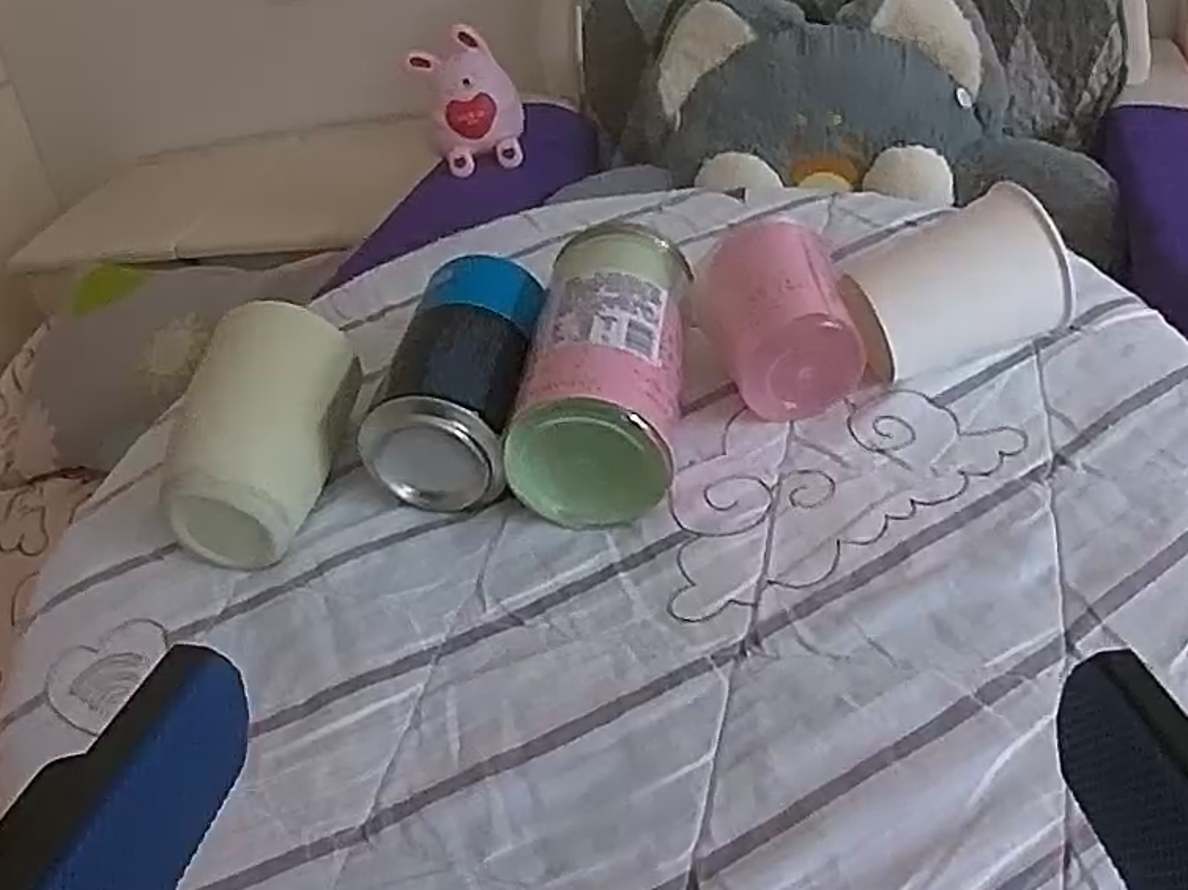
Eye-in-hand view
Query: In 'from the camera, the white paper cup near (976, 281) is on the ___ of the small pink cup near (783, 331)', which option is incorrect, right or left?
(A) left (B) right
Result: A
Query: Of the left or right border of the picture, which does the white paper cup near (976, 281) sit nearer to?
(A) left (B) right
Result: B
